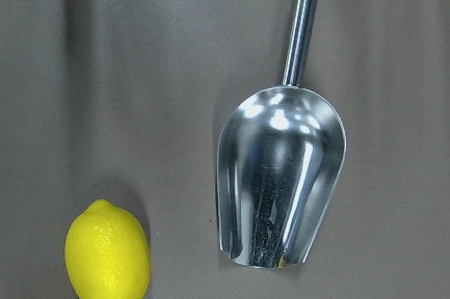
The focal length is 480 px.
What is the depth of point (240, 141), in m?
0.373
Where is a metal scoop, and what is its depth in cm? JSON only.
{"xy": [283, 140], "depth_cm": 36.9}
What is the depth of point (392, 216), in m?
0.408
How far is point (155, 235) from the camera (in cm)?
40.8
